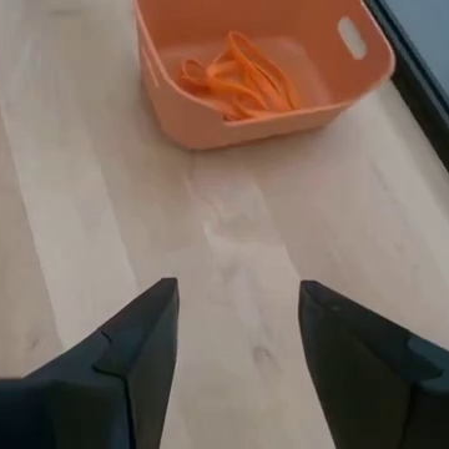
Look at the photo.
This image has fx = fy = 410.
How far off is the orange basket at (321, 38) from the hand's fingertips (cm)?
25.9 cm
